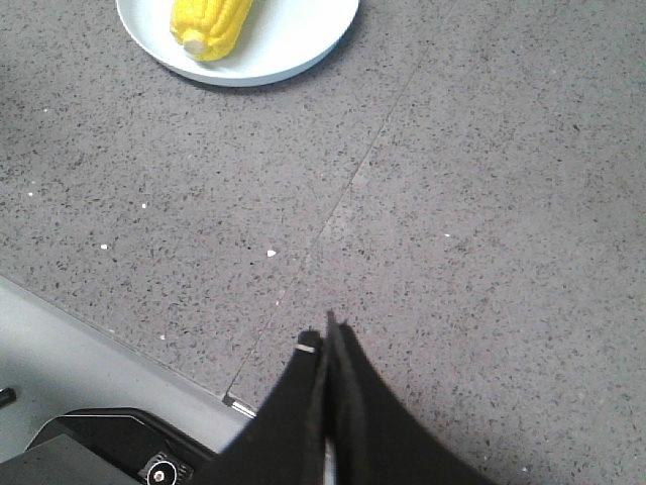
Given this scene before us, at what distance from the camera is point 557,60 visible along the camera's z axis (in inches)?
15.28

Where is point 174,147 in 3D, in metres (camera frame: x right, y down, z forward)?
(-0.100, -0.057, 0.342)

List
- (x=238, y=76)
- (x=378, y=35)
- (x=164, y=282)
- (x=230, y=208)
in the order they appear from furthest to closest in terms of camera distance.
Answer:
(x=378, y=35), (x=238, y=76), (x=230, y=208), (x=164, y=282)

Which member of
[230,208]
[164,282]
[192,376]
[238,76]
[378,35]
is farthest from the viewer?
[378,35]

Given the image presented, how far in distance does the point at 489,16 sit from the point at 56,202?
0.353 m

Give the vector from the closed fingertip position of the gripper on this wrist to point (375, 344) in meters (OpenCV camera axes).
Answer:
(0.030, 0.034, 0.173)

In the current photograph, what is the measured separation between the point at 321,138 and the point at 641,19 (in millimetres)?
292

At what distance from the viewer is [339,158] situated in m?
0.343

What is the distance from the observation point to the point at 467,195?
33.4cm

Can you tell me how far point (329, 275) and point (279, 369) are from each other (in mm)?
64

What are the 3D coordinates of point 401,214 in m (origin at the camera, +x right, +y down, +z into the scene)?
(0.053, -0.011, 0.326)

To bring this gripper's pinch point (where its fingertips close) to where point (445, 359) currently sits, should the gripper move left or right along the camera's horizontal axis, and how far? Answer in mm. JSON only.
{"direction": "right", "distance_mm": 69}

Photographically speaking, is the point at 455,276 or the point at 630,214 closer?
the point at 455,276

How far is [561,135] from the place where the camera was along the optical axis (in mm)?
357

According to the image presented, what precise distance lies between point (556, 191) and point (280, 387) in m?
0.306

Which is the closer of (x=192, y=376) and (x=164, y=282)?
(x=192, y=376)

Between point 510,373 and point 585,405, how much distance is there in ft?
0.142

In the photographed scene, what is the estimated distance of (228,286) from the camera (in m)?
0.301

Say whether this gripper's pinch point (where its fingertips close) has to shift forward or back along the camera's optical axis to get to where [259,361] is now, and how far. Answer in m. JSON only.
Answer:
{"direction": "forward", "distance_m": 0.166}

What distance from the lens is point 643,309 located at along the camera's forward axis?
0.304 meters

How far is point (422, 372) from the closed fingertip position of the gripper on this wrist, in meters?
0.183

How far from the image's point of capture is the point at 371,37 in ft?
1.281

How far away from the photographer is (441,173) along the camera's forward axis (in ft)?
1.117

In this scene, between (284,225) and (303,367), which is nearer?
(303,367)

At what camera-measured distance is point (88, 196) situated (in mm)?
323

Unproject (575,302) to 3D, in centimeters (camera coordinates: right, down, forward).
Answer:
(15.6, 4.4, 30.5)

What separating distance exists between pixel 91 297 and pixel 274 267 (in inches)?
4.26
